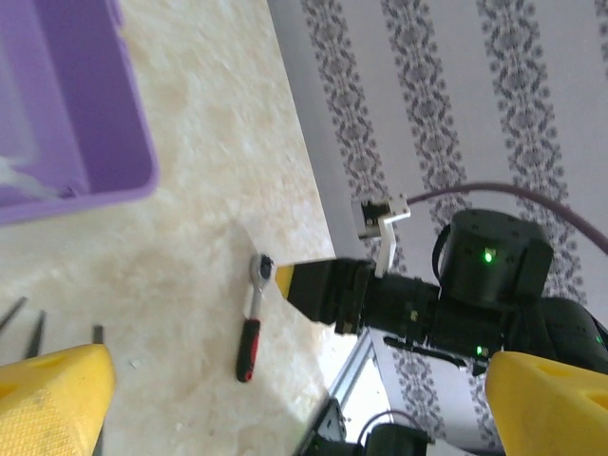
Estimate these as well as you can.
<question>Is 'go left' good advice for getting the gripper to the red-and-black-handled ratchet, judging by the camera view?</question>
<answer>yes</answer>
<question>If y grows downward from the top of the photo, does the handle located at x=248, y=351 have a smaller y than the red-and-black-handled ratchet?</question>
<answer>no</answer>
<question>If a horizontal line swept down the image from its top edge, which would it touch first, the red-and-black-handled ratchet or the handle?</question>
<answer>the red-and-black-handled ratchet</answer>
